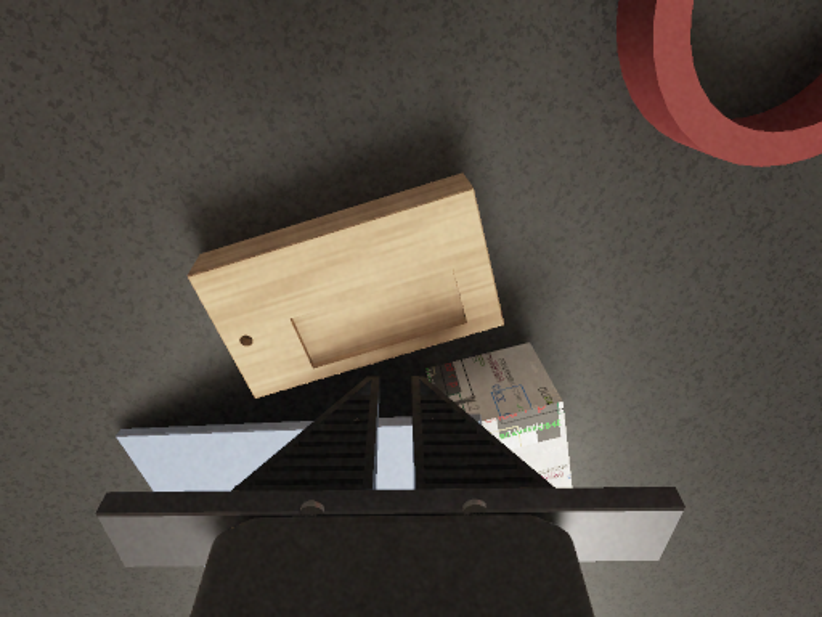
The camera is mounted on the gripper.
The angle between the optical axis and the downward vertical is 30 degrees.
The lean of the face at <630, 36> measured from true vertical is 0 degrees.
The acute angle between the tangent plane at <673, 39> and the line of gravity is 90 degrees.
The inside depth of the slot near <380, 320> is 0.3 centimeters.
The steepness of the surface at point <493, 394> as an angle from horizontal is 90 degrees.
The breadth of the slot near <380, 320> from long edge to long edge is 2.3 centimeters.
